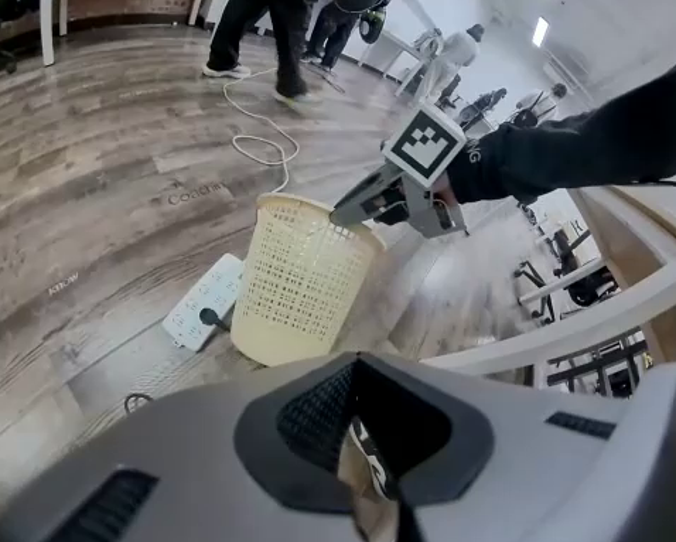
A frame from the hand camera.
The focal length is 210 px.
**Question:** Which object, pixel (434, 204) or the white power strip at pixel (200, 303), has more distance to the camera?
**Answer:** The white power strip at pixel (200, 303)

**Question:** Estimate the camera's range to pixel (180, 278).
**Answer:** 42 centimeters

**Question:** Length of the straight line joining pixel (320, 238) and the white power strip at pixel (200, 303)?
**Answer:** 30 centimeters

**Question:** How far is pixel (310, 214) from where the picture was taken?
**Answer:** 29 centimeters

**Question:** Given pixel (516, 235) and pixel (454, 262), return the one closer to the camera.
**Answer:** Pixel (454, 262)

**Question:** Identify the one closer to the camera: pixel (160, 276) or pixel (320, 238).
**Answer:** Pixel (320, 238)

**Question:** How long would a straight line from pixel (180, 278) to pixel (160, 276) be?
**Answer:** 4 centimeters

